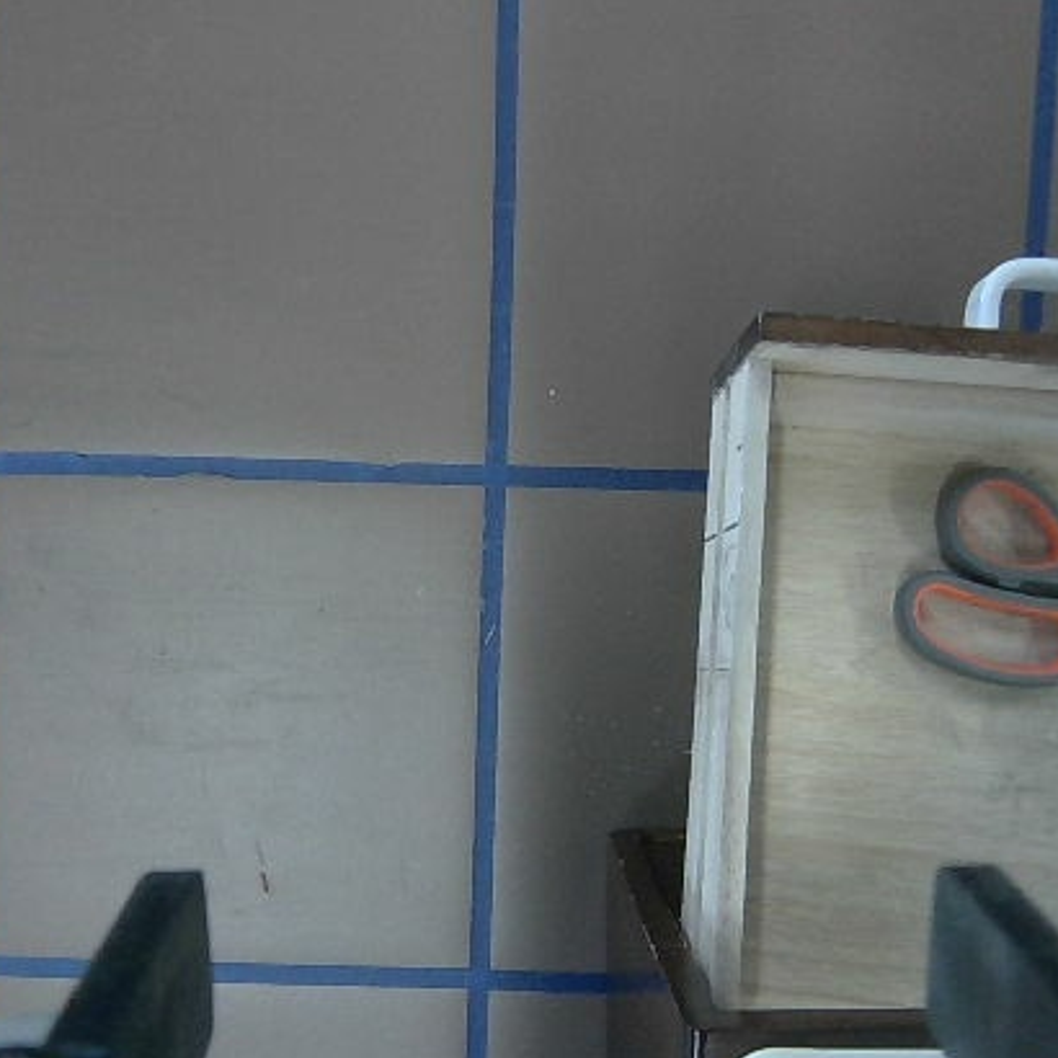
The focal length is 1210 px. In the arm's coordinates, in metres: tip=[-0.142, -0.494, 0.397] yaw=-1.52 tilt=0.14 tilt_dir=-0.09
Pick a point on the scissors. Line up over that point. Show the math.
Scissors: pixel (1033, 602)
Where the gripper would land: (512, 615)
Error right in the image ≈ 0.185 m
Error up in the image ≈ 0.013 m
Image right, in the arm's axes = (cos(yaw), sin(yaw)) = (cos(-1.52), sin(-1.52)) = (0.051, -0.999)
Image up, in the arm's axes = (-sin(yaw), cos(yaw)) = (0.999, 0.051)
Move = error right × image right + error up × image up = 0.185 × (0.051, -0.999) + 0.013 × (0.999, 0.051) = (0.022, -0.184) m
Target = tip + move = (-0.142, -0.494) + (0.022, -0.184) = (-0.120, -0.678) m
Length of the move = √(0.022² + (-0.184)²) = 0.185 m
Lined up already (within 0.02 m)? 0.185 ≥ 0.02, so no
